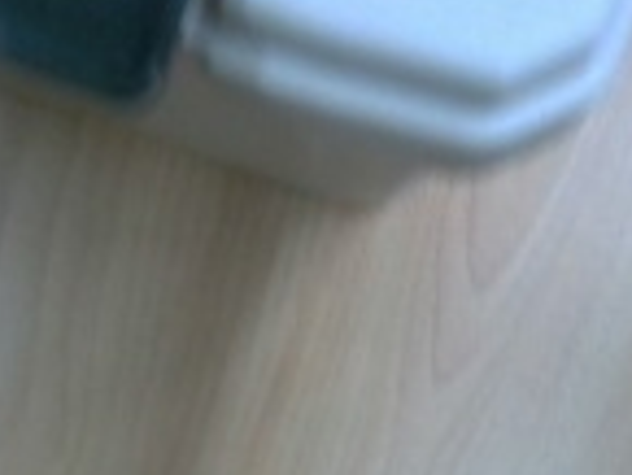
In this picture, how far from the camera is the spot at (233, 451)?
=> 26.1 centimeters
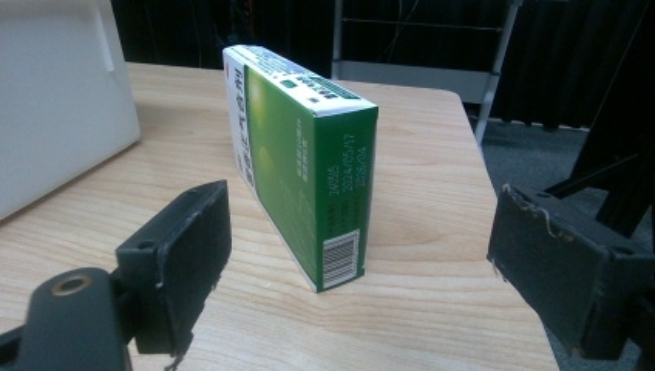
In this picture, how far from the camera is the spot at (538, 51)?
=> 170.9 centimeters
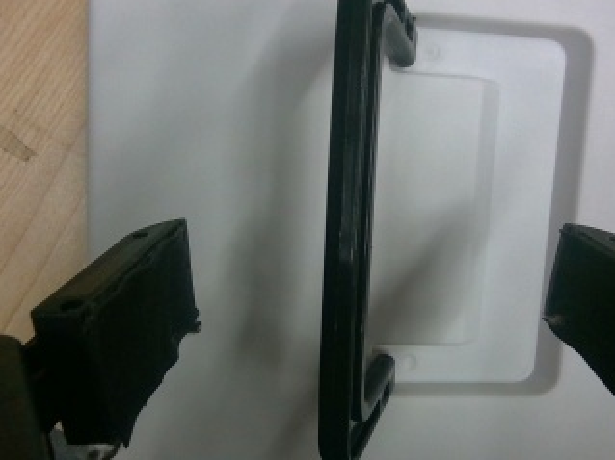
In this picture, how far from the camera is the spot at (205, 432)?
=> 13.3 centimeters
